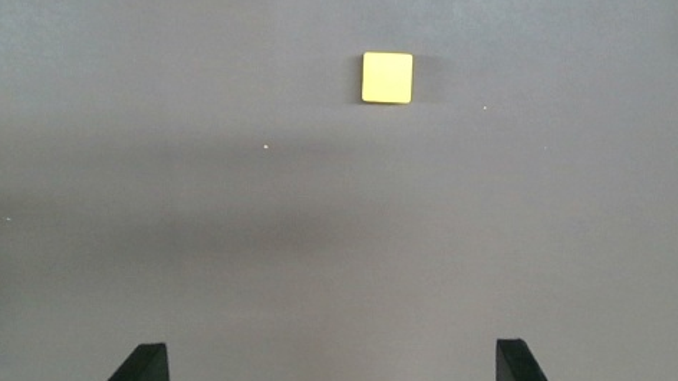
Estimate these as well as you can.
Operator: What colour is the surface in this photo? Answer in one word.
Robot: Grey
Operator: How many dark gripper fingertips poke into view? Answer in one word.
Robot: Two
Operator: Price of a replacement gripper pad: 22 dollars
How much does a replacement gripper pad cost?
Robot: A replacement gripper pad costs 22 dollars.
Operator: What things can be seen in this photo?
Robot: A small yellow block lies on a plain surface, and the tips of two dark gripper fingers show at the bottom edge.
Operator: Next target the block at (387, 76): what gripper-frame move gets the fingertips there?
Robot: Right: 32 mm, up: 85 mm, forward: 412 mm.
